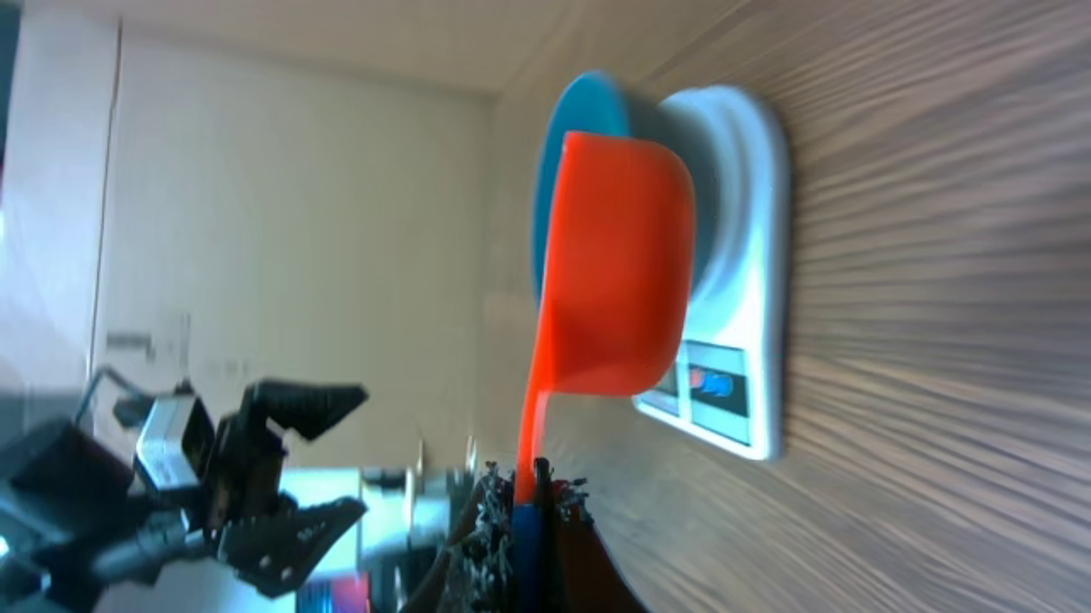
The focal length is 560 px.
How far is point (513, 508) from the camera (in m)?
0.079
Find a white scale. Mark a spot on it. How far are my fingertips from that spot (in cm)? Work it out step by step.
Where the fingertips would meet: pixel (540, 506), depth ≈ 9.5 cm
White scale: pixel (718, 397), depth ≈ 32.9 cm
Ahead = object depth − fingertip depth = 32.9 − 9.5 = 23.4 cm
Right of the fingertips ≈ 10.6 cm
Down from the fingertips ≈ 2.1 cm
Straight-line distance = √(ahead² + right² + down²) = √(23.4² + 10.6² + 2.1²) = 25.8 cm
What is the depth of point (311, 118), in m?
0.991
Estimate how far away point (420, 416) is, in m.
1.117
